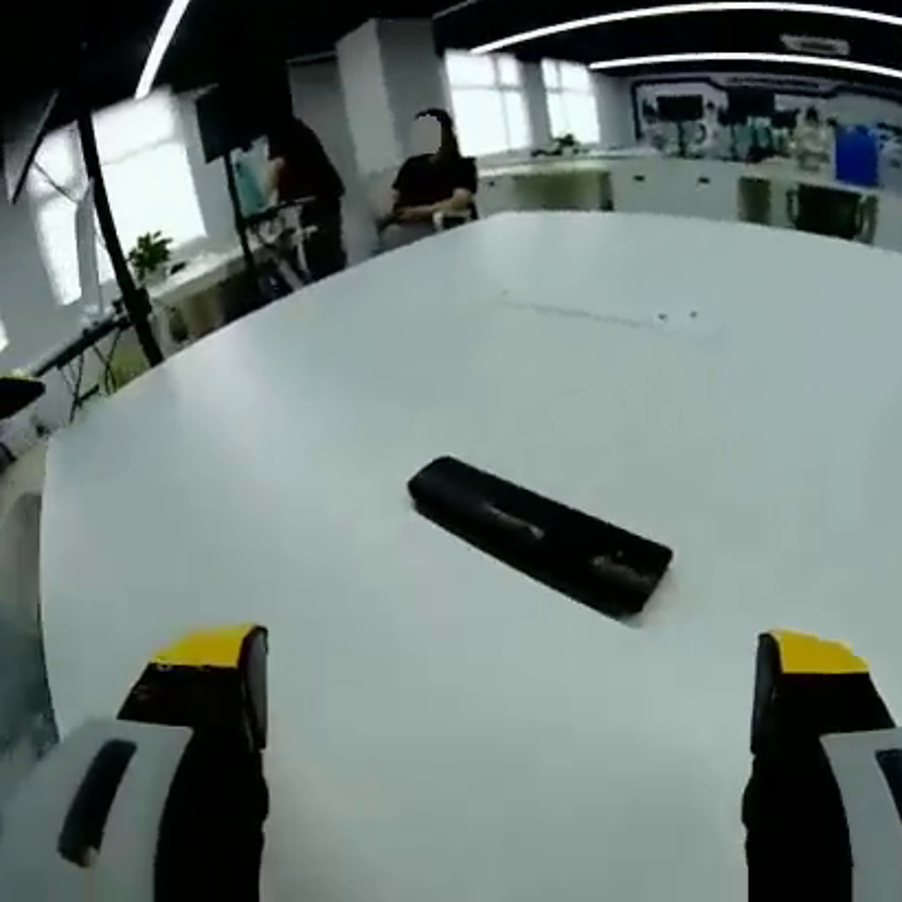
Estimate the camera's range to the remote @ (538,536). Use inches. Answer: Roughly 8.6 in
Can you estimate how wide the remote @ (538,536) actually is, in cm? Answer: Roughly 4.1 cm
